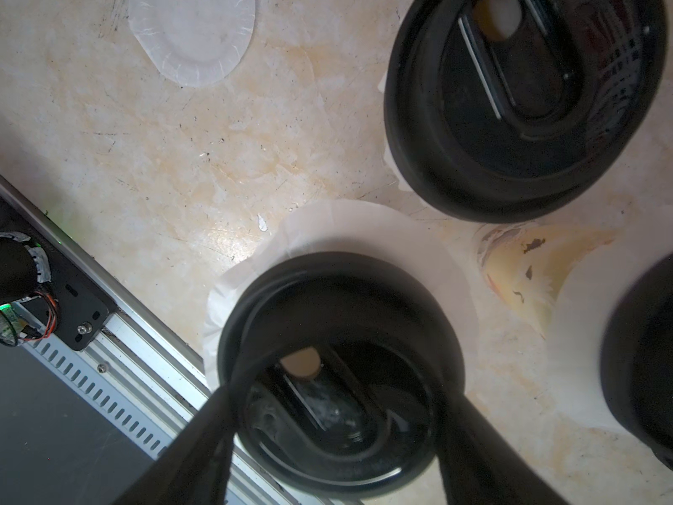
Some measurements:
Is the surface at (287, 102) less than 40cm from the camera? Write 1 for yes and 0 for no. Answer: 1
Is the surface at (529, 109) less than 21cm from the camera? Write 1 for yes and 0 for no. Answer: 1
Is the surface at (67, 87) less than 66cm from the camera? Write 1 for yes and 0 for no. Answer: 1
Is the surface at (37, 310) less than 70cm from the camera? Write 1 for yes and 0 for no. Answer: 1
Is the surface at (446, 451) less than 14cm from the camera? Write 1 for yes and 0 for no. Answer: 1
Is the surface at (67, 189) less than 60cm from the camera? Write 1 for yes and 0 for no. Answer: 1
